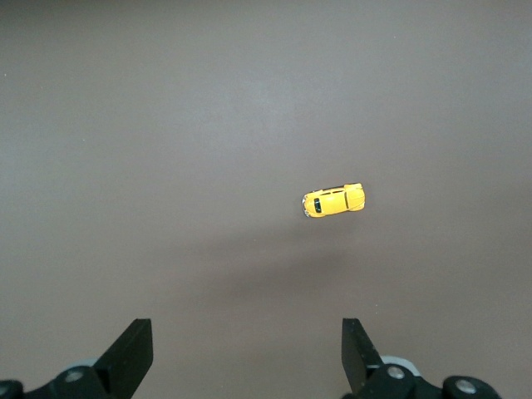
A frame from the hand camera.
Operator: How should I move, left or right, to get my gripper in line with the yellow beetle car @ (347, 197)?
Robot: Right
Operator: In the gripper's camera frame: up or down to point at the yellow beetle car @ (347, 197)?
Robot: Up
